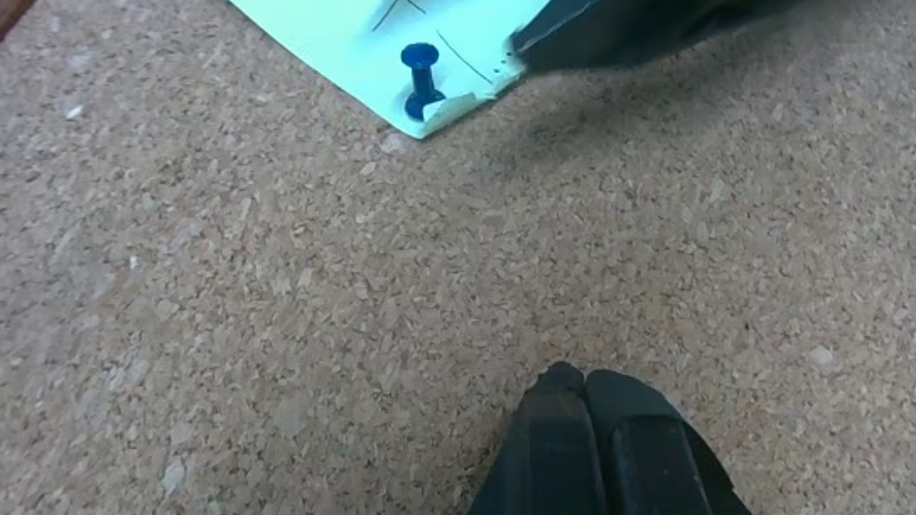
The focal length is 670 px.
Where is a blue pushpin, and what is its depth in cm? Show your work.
Location: (419, 54)
Opposite edges: (420, 42), (425, 105)
Size in pixels = sqrt((425 - 420)**2 + (105 - 42)**2) = 63 px
Physical size ~ 1.1 cm
Depth = focal length * physical size / size in pixels = 670 * 1.1 / 63 = 11.7 cm
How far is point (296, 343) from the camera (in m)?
0.106
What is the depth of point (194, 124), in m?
0.122
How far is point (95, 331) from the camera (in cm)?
10.4
